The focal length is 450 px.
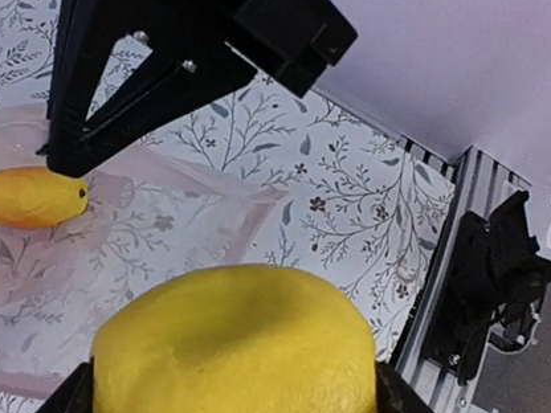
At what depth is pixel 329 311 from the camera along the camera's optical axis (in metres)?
0.09

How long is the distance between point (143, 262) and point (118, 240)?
0.03 meters

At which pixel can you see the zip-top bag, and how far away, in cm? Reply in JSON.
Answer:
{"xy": [143, 244], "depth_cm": 40.6}

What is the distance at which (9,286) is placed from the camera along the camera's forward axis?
34.8 centimetres

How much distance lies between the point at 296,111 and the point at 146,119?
400 millimetres

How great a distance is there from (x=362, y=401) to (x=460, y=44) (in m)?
0.51

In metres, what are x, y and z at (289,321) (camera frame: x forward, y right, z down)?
(0.088, 0.003, 0.023)

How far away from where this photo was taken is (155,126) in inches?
6.11

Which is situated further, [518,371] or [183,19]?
[518,371]

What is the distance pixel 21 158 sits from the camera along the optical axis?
40.7 centimetres

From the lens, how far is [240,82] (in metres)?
0.15

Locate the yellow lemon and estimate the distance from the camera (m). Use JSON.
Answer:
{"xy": [233, 375], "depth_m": 0.077}

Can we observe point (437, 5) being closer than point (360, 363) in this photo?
No

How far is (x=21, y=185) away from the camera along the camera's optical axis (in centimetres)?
32.3

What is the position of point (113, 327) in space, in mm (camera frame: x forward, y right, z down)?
(93, -35, 28)

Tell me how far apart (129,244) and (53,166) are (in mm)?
265

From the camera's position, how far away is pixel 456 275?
463 mm

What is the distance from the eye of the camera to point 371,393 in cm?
8.5
